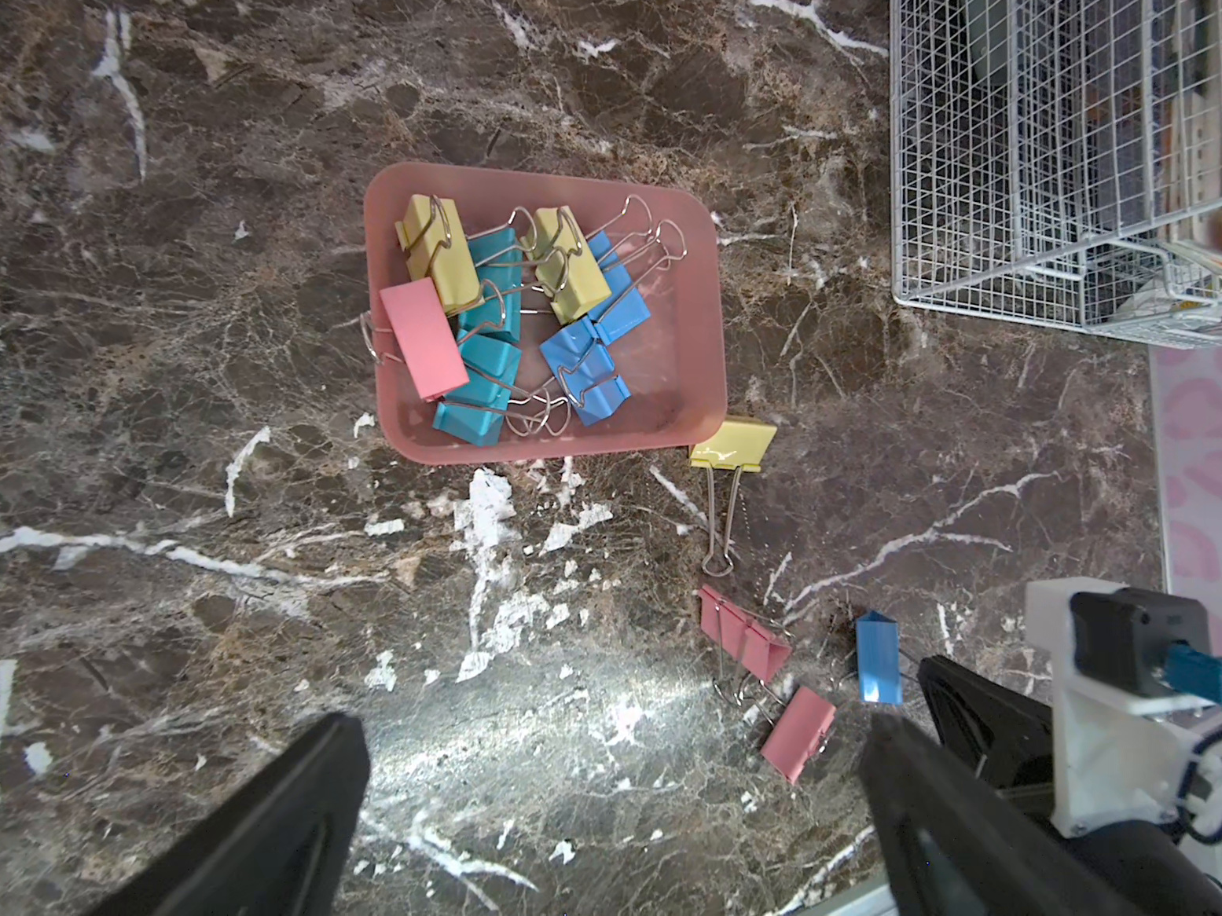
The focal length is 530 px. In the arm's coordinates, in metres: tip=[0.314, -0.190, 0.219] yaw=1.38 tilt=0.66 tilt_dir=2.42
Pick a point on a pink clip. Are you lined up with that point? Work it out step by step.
Pink clip: at (413, 309)
Where the gripper would land, going straight down: (475, 575)
Offset right in the picture: about -0.035 m
Offset up in the picture: about 0.124 m
Picture right, in the arm's axes = (cos(yaw), sin(yaw)) = (cos(1.38), sin(1.38)) = (0.190, 0.982)
Picture up, in the arm's axes = (-sin(yaw), cos(yaw)) = (-0.982, 0.190)
Move = offset right * picture right + offset up * picture up = -0.035 * (0.190, 0.982) + 0.124 * (-0.982, 0.190) = (-0.128, -0.011) m
Goal = tip + move = (0.314, -0.190) + (-0.128, -0.011) = (0.186, -0.201) m
Distance to move = sqrt((-0.128)^2 + (-0.011)^2) = 0.128 m
Lined up (within 0.02 m)? 0.128 >= 0.02, so no
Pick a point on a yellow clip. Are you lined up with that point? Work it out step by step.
Yellow clip: at (439, 259)
Where the gripper would land, going straight down: (475, 575)
Offset right in the picture: about -0.024 m
Offset up in the picture: about 0.147 m
Picture right, in the arm's axes = (cos(yaw), sin(yaw)) = (cos(1.38), sin(1.38)) = (0.190, 0.982)
Picture up, in the arm's axes = (-sin(yaw), cos(yaw)) = (-0.982, 0.190)
Move = offset right * picture right + offset up * picture up = -0.024 * (0.190, 0.982) + 0.147 * (-0.982, 0.190) = (-0.149, 0.004) m
Goal = tip + move = (0.314, -0.190) + (-0.149, 0.004) = (0.165, -0.186) m
Distance to move = sqrt((-0.149)^2 + 0.004^2) = 0.149 m
Lined up (within 0.02 m)? 0.149 >= 0.02, so no
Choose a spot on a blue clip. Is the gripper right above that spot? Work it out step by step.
Blue clip: at (875, 626)
Where the gripper would land, going straight down: (475, 575)
Offset right in the picture: about 0.269 m
Offset up in the picture: about -0.047 m
Picture right, in the arm's axes = (cos(yaw), sin(yaw)) = (cos(1.38), sin(1.38)) = (0.190, 0.982)
Picture up, in the arm's axes = (-sin(yaw), cos(yaw)) = (-0.982, 0.190)
Move = offset right * picture right + offset up * picture up = 0.269 * (0.190, 0.982) + (-0.047) * (-0.982, 0.190) = (0.097, 0.255) m
Goal = tip + move = (0.314, -0.190) + (0.097, 0.255) = (0.411, 0.065) m
Distance to move = sqrt(0.097^2 + 0.255^2) = 0.273 m
Lined up (within 0.02 m)? 0.273 >= 0.02, so no
